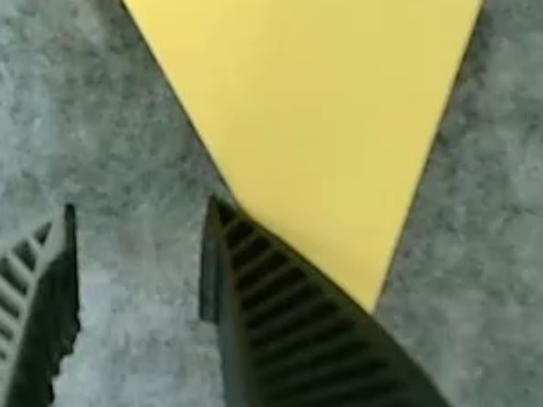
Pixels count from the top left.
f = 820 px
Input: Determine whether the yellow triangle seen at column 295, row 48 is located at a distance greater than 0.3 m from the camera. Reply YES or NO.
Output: NO.
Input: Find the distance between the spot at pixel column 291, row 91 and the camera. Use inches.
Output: Maybe 4.8 in.
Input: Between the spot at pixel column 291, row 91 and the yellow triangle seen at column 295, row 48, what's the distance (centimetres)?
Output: Close to 0.6 cm.
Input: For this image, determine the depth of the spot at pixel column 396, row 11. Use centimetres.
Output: Roughly 12.0 cm from the viewpoint.
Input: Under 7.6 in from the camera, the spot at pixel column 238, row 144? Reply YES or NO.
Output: YES.
